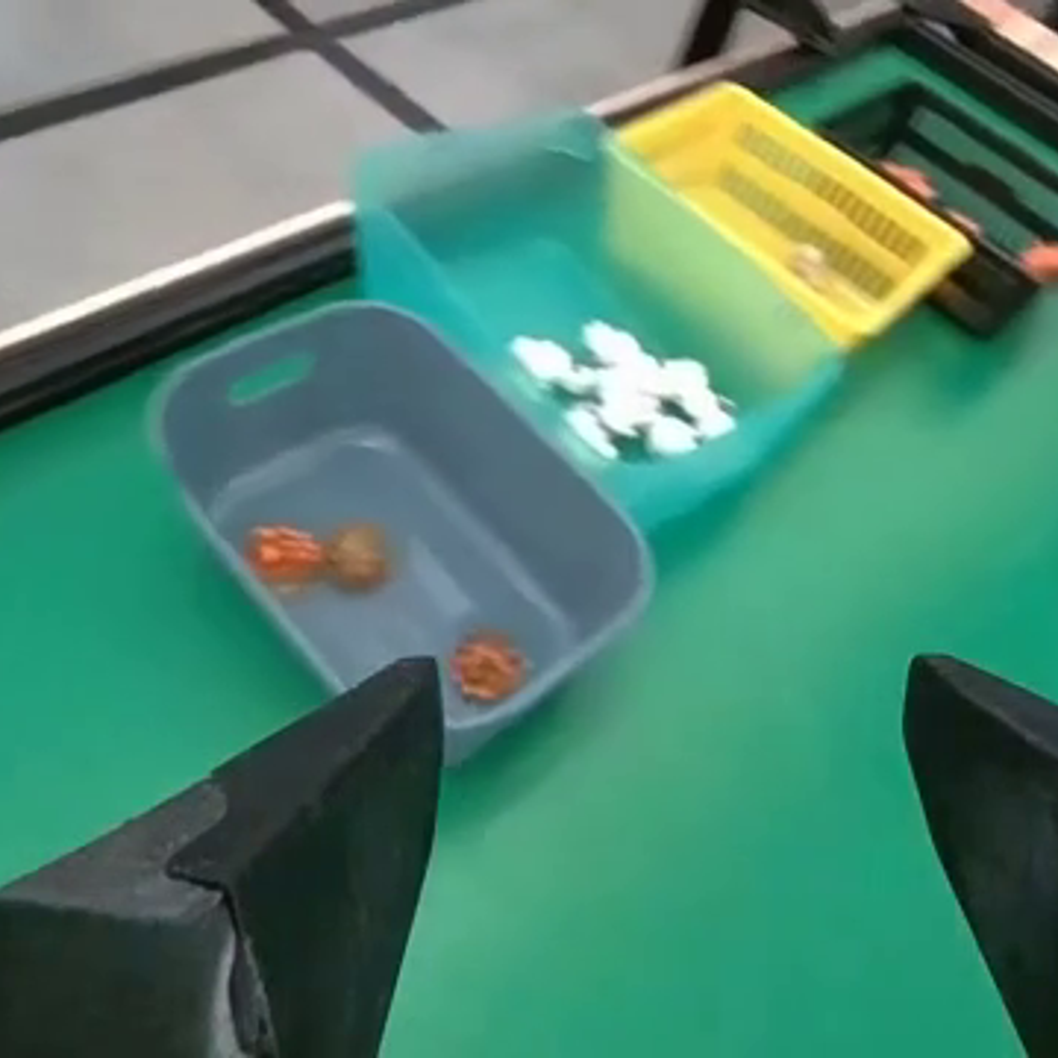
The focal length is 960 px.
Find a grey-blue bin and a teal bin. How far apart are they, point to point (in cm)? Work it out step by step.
Grey-blue bin: at (333, 427), depth ≈ 36.6 cm
Teal bin: at (530, 236), depth ≈ 47.2 cm
Offset across the image ≈ 12.8 cm
Depth offset = 47.2 − 36.6 = 10.6 cm
Total distance = √(offset across the image² + depth offset²) = √(12.8² + 10.6²) = 16.6 cm
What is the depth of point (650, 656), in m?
0.362
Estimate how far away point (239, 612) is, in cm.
33.2
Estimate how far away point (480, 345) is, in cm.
35.1
